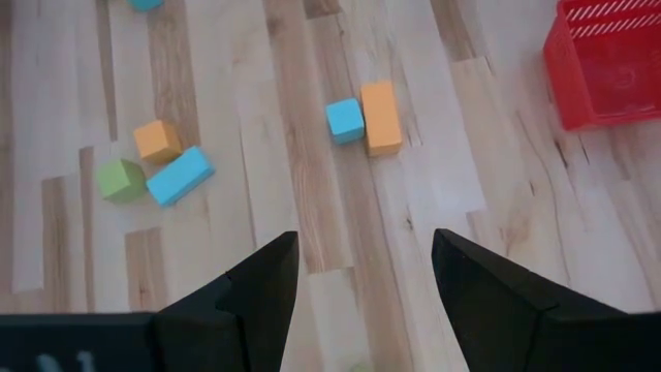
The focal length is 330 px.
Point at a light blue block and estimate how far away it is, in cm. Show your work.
Pixel: (187, 172)
Endpoints: (154, 196), (206, 157)
Size in the image = sqrt((206 - 154)^2 + (196 - 157)^2) = 65 px
Actual size ≈ 6.3 cm
Depth = focal length * actual size / size in the image = 330 * 6.3 / 65 = 32.0 cm
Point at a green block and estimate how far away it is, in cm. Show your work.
Pixel: (120, 176)
Endpoints: (115, 161), (128, 201)
Size in the image = sqrt((128 - 115)^2 + (201 - 161)^2) = 42 px
Actual size ≈ 4.2 cm
Depth = focal length * actual size / size in the image = 330 * 4.2 / 42 = 33.0 cm
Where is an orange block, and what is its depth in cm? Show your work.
Pixel: (377, 93)
Endpoints: (366, 120), (398, 116)
Size in the image = sqrt((398 - 366)^2 + (120 - 116)^2) = 32 px
Actual size ≈ 2.9 cm
Depth = focal length * actual size / size in the image = 330 * 2.9 / 32 = 29.9 cm
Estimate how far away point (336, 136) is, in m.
0.307
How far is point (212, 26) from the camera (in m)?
0.367
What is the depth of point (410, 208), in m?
0.314
